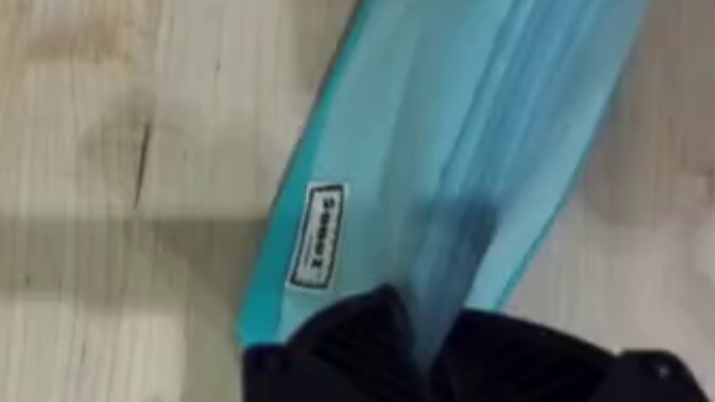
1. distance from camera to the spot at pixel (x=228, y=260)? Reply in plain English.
From the lens, the spot at pixel (x=228, y=260) is about 272mm away.
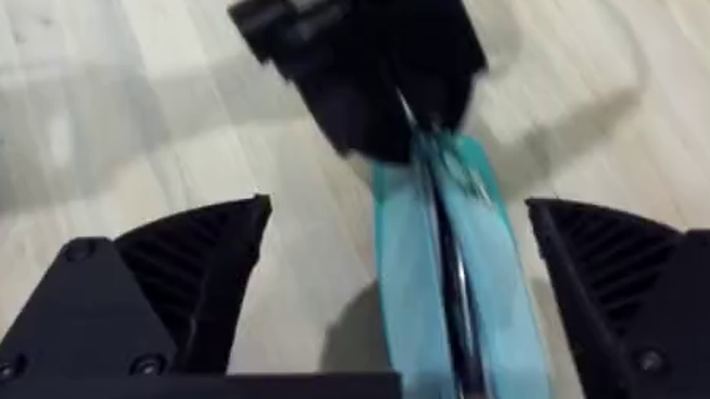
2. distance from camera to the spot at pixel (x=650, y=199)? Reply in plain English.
From the lens, the spot at pixel (x=650, y=199) is about 368mm away.
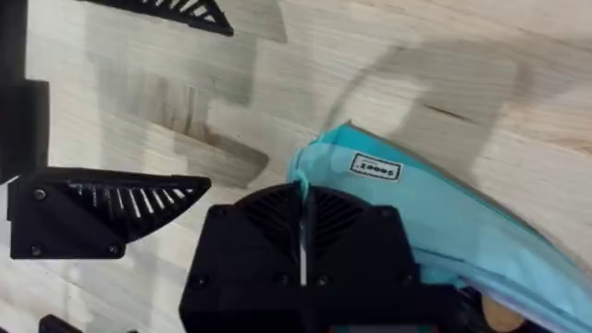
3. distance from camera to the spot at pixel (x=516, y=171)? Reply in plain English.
From the lens, the spot at pixel (x=516, y=171) is about 244mm away.
